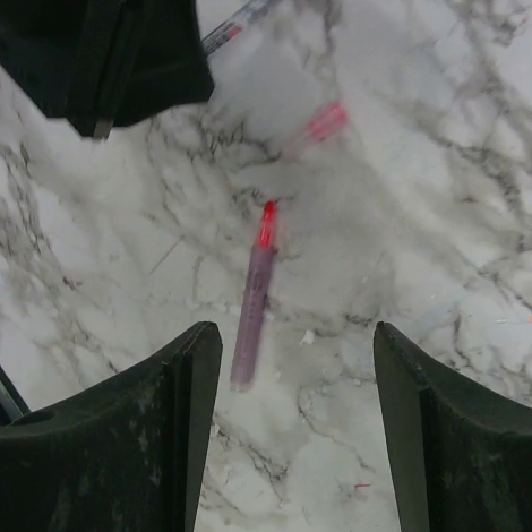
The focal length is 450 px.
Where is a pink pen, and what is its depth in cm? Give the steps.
Location: (262, 254)
Opposite edges: (239, 389), (271, 201)
Span in pixels = √((271 − 239)² + (389 − 201)²) = 191 px
Real span ≈ 10.8 cm
Depth = focal length × real span / span in pixels = 450 × 10.8 / 191 = 25.4 cm
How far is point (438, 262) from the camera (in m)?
0.230
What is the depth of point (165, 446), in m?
0.095
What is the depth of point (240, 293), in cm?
25.2
